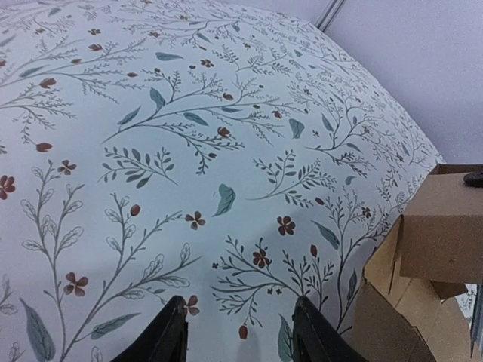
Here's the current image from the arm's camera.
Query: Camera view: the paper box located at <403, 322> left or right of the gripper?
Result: right
